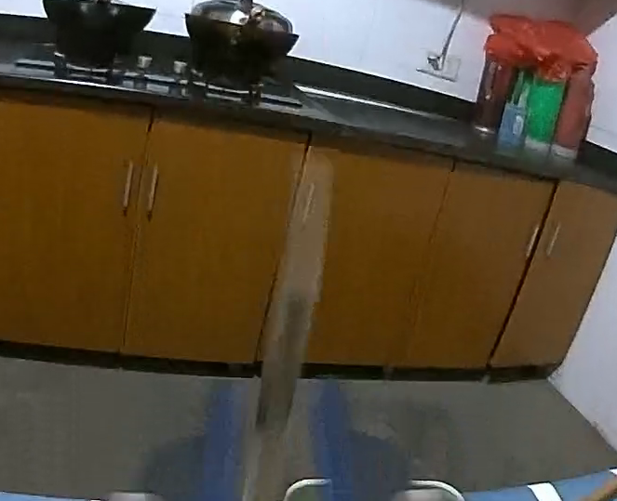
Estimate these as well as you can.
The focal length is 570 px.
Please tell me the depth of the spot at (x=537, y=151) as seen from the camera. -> 6.0 feet
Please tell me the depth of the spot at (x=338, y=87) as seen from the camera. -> 6.2 feet
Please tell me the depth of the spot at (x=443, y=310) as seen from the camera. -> 5.6 feet
